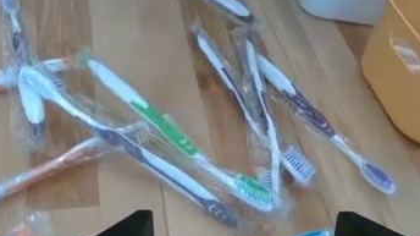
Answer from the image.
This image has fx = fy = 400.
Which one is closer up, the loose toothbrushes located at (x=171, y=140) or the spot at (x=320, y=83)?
the loose toothbrushes located at (x=171, y=140)
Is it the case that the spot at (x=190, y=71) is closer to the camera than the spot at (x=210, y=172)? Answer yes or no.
no
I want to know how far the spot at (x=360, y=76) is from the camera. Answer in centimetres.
40.4 cm
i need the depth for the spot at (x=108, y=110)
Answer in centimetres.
31.2 cm
